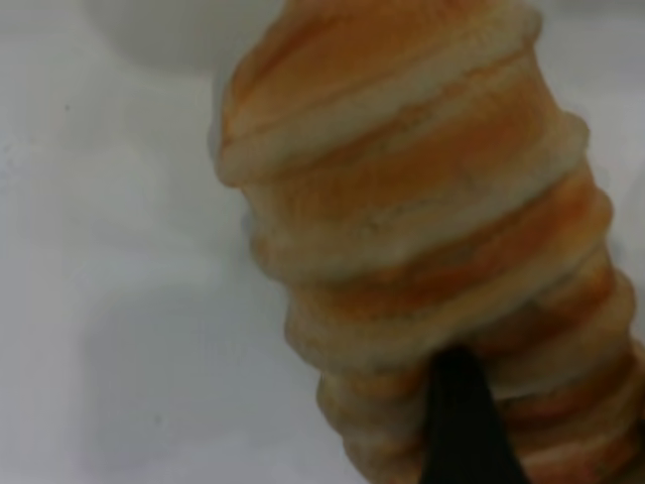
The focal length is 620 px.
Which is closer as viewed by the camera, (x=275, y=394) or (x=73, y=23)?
(x=73, y=23)

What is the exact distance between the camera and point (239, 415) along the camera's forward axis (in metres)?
0.146

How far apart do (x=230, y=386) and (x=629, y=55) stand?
0.383ft

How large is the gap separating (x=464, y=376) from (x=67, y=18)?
104 millimetres

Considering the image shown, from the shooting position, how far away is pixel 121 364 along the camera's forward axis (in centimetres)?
14.1

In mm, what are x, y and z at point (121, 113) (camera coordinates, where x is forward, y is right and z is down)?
(129, -43, -28)

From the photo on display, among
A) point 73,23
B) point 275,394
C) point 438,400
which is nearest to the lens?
point 438,400

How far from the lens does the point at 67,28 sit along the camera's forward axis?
0.125 meters

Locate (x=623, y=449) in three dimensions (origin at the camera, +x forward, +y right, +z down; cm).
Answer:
(12.0, 5.6, 3.9)

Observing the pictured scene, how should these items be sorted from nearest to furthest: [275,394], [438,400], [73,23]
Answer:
1. [438,400]
2. [73,23]
3. [275,394]

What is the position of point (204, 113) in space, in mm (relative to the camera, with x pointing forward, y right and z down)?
(130, -26, -28)

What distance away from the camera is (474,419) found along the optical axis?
0.318 ft

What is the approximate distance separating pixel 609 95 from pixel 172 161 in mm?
97

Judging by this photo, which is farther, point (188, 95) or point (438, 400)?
point (188, 95)

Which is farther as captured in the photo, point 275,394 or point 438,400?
point 275,394

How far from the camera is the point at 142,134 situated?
0.130 metres

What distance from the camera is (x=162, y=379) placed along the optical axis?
14.2 centimetres

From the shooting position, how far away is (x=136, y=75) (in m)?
0.127

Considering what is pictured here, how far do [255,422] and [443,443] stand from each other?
0.067 meters

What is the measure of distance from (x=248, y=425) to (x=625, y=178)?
105 millimetres

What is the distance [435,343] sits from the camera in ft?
0.353

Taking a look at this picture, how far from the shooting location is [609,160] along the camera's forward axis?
14.2cm
